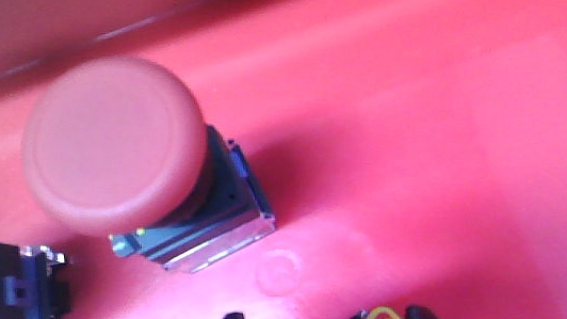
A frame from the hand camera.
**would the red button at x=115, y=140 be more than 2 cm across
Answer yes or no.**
Yes.

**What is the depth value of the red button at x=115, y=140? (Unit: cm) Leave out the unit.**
10.7

